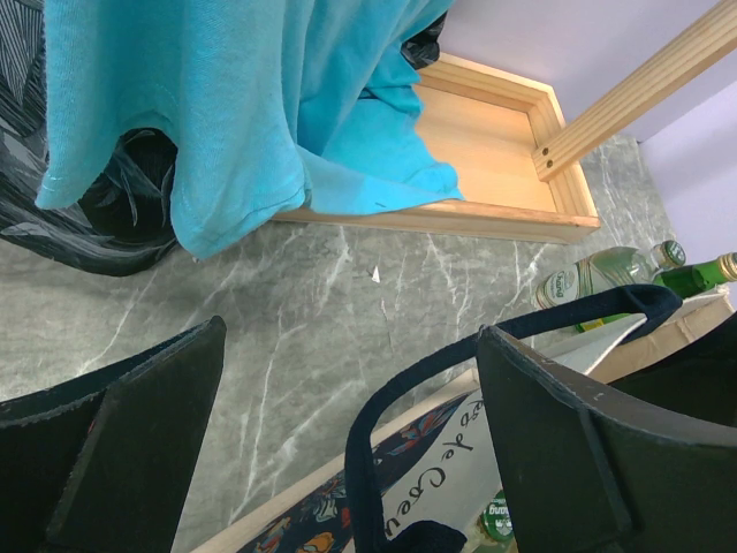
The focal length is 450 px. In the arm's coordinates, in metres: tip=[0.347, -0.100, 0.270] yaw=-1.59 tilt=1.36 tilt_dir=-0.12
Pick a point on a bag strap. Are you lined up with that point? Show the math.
Bag strap: at (426, 536)
Spot straight below the gripper: (221, 428)
Error right in the image ≈ 0.029 m
Error up in the image ≈ -0.059 m
Image right, in the arm's axes = (cos(yaw), sin(yaw)) = (cos(-1.59), sin(-1.59)) = (-0.019, -1.000)
Image up, in the arm's axes = (-sin(yaw), cos(yaw)) = (1.000, -0.019)
Move = error right * image right + error up * image up = 0.029 * (-0.019, -1.000) + (-0.059) * (1.000, -0.019) = (-0.060, -0.028) m
Goal = tip + move = (0.347, -0.100) + (-0.060, -0.028) = (0.287, -0.128) m
Distance to move = sqrt((-0.060)^2 + (-0.028)^2) = 0.066 m
Lined up (within 0.02 m)? 0.066 >= 0.02, so no
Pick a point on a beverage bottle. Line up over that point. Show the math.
Beverage bottle: at (620, 265)
Spot straight below the gripper: (221, 428)
Error right in the image ≈ 0.349 m
Error up in the image ≈ 0.167 m
Image right, in the arm's axes = (cos(yaw), sin(yaw)) = (cos(-1.59), sin(-1.59)) = (-0.019, -1.000)
Image up, in the arm's axes = (-sin(yaw), cos(yaw)) = (1.000, -0.019)
Move = error right * image right + error up * image up = 0.349 * (-0.019, -1.000) + 0.167 * (1.000, -0.019) = (0.160, -0.352) m
Goal = tip + move = (0.347, -0.100) + (0.160, -0.352) = (0.507, -0.452) m
Distance to move = sqrt(0.160^2 + (-0.352)^2) = 0.387 m
Lined up already (within 0.02 m)? 0.387 >= 0.02, so no
